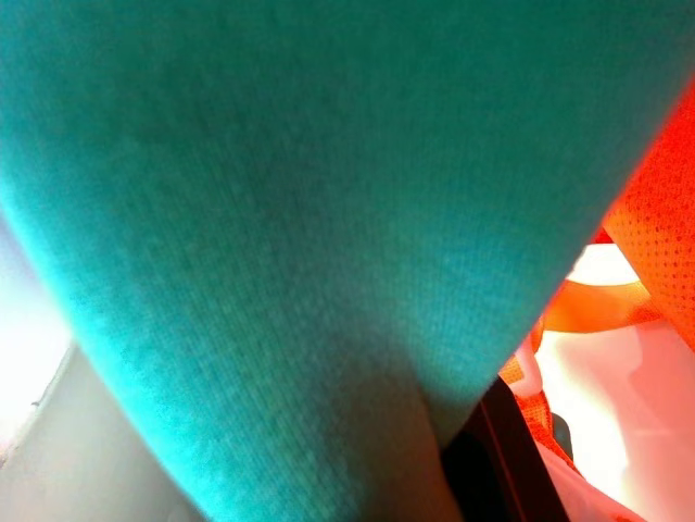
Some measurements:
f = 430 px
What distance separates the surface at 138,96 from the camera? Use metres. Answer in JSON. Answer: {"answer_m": 0.047}
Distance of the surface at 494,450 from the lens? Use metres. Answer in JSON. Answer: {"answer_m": 0.061}
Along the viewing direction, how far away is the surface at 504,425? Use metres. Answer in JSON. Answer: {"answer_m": 0.064}
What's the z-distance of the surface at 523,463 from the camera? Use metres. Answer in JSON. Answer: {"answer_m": 0.060}
